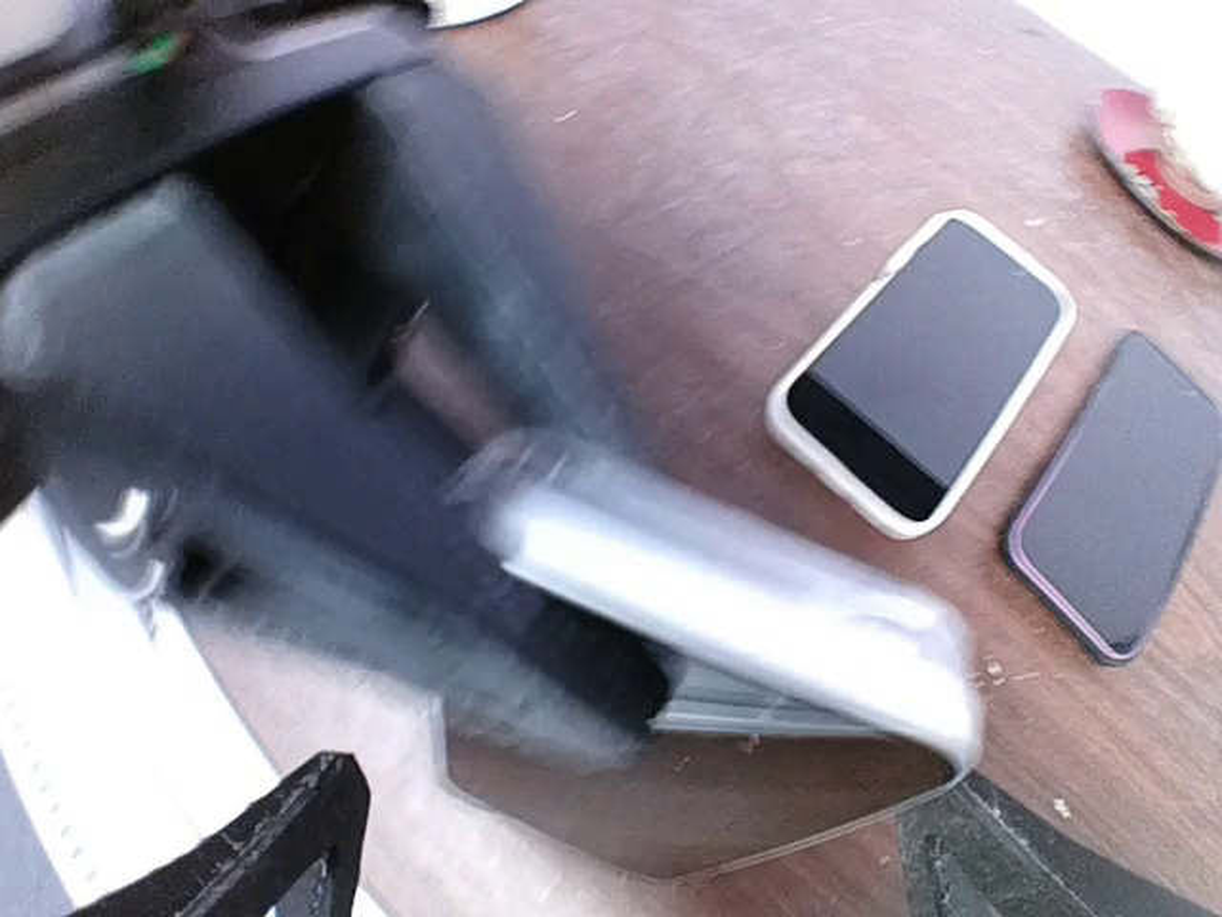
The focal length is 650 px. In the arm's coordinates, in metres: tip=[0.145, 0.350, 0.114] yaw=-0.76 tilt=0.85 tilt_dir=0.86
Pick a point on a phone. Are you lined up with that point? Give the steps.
Phone: pixel (902, 400)
Going straight down, the gripper lands at: (632, 798)
Error right in the image ≈ 0.097 m
Error up in the image ≈ 0.121 m
Image right, in the arm's axes = (cos(yaw), sin(yaw)) = (cos(-0.76), sin(-0.76)) = (0.725, -0.689)
Image up, in the arm's axes = (-sin(yaw), cos(yaw)) = (0.689, 0.725)
Move = error right × image right + error up × image up = 0.097 × (0.725, -0.689) + 0.121 × (0.689, 0.725) = (0.154, 0.021) m
Target = tip + move = (0.145, 0.350) + (0.154, 0.021) = (0.299, 0.371) m
Length of the move = √(0.154² + 0.021²) = 0.155 m
Lined up (within 0.02 m)? 0.155 ≥ 0.02, so no
